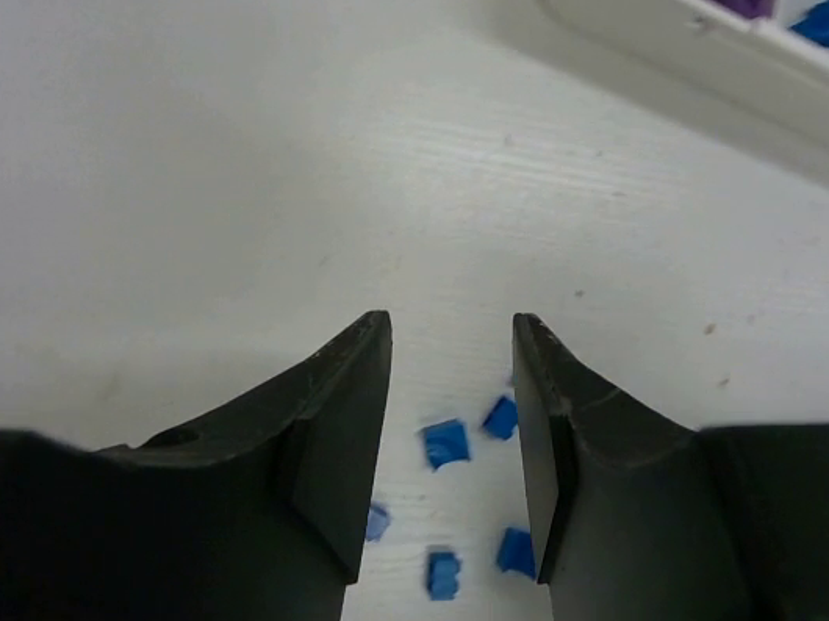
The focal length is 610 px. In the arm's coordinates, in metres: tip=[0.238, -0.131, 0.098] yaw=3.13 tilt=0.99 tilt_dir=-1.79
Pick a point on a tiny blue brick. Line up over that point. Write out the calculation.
Tiny blue brick: at (516, 556)
Spot straight below the gripper: (394, 316)
Error right in the image: about 0.050 m
Error up in the image: about -0.100 m
Image right, in the arm's axes = (cos(yaw), sin(yaw)) = (cos(3.13), sin(3.13)) = (-1.000, 0.012)
Image up, in the arm's axes = (-sin(yaw), cos(yaw)) = (-0.012, -1.000)
Move = error right * image right + error up * image up = 0.050 * (-1.000, 0.012) + (-0.100) * (-0.012, -1.000) = (-0.049, 0.101) m
Target = tip + move = (0.238, -0.131) + (-0.049, 0.101) = (0.189, -0.030) m
Length of the move = sqrt((-0.049)^2 + 0.101^2) = 0.112 m
Lined up before moving (within 0.02 m)? 0.112 >= 0.02, so no
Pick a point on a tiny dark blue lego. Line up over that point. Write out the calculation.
Tiny dark blue lego: at (446, 445)
Spot straight below the gripper: (394, 316)
Error right in the image: about 0.021 m
Error up in the image: about -0.052 m
Image right, in the arm's axes = (cos(yaw), sin(yaw)) = (cos(3.13), sin(3.13)) = (-1.000, 0.012)
Image up, in the arm's axes = (-sin(yaw), cos(yaw)) = (-0.012, -1.000)
Move = error right * image right + error up * image up = 0.021 * (-1.000, 0.012) + (-0.052) * (-0.012, -1.000) = (-0.020, 0.052) m
Target = tip + move = (0.238, -0.131) + (-0.020, 0.052) = (0.218, -0.079) m
Length of the move = sqrt((-0.020)^2 + 0.052^2) = 0.056 m
Lined up before moving (within 0.02 m)? 0.056 >= 0.02, so no
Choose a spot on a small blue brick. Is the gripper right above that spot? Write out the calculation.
Small blue brick: at (443, 563)
Spot straight below the gripper: (394, 316)
Error right in the image: about 0.019 m
Error up in the image: about -0.099 m
Image right, in the arm's axes = (cos(yaw), sin(yaw)) = (cos(3.13), sin(3.13)) = (-1.000, 0.012)
Image up, in the arm's axes = (-sin(yaw), cos(yaw)) = (-0.012, -1.000)
Move = error right * image right + error up * image up = 0.019 * (-1.000, 0.012) + (-0.099) * (-0.012, -1.000) = (-0.018, 0.099) m
Target = tip + move = (0.238, -0.131) + (-0.018, 0.099) = (0.220, -0.032) m
Length of the move = sqrt((-0.018)^2 + 0.099^2) = 0.101 m
Lined up (within 0.02 m)? 0.101 >= 0.02, so no
